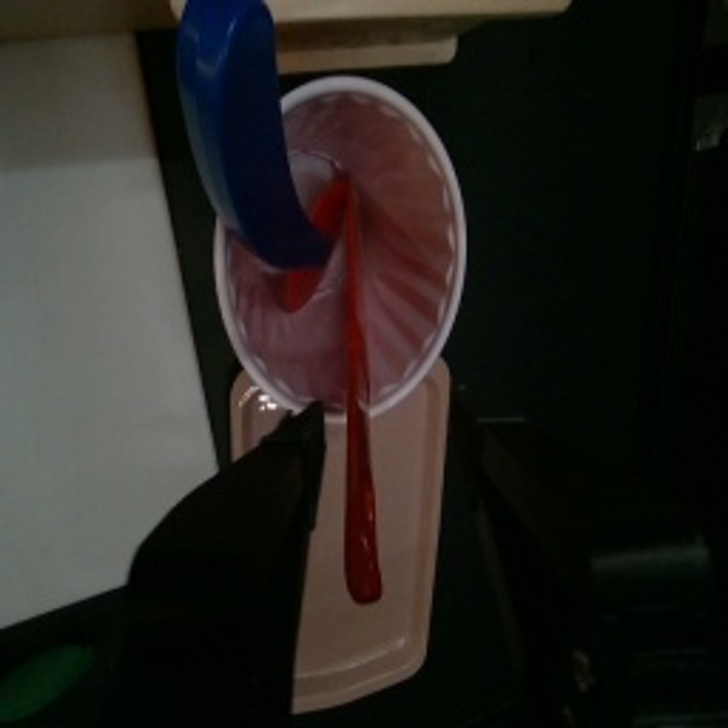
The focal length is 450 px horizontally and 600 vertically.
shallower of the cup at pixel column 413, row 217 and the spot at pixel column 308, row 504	spot at pixel column 308, row 504
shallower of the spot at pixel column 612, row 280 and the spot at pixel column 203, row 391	spot at pixel column 203, row 391
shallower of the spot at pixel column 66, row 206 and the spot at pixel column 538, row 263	spot at pixel column 66, row 206
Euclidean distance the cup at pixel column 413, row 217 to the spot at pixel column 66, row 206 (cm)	18.6
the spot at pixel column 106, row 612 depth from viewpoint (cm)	29.9
